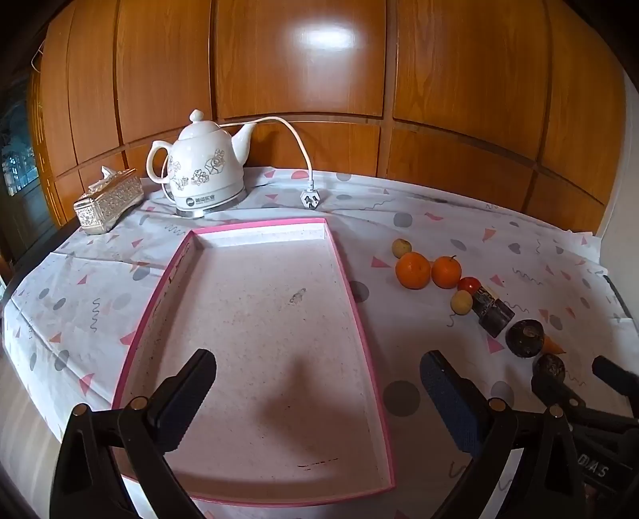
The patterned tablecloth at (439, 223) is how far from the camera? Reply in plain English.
I'd estimate 35.4 centimeters.
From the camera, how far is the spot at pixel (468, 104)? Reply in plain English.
Close to 33.0 centimeters.
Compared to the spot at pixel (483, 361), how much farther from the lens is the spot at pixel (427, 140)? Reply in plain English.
22.4 centimeters, approximately.
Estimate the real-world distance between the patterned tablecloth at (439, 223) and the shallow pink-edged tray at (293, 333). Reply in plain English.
My estimate is 29.5 centimeters.
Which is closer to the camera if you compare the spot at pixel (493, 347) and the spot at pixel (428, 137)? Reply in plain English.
That's the spot at pixel (493, 347).
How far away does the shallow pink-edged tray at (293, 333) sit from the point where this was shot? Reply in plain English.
It's about 20.9 centimeters away.
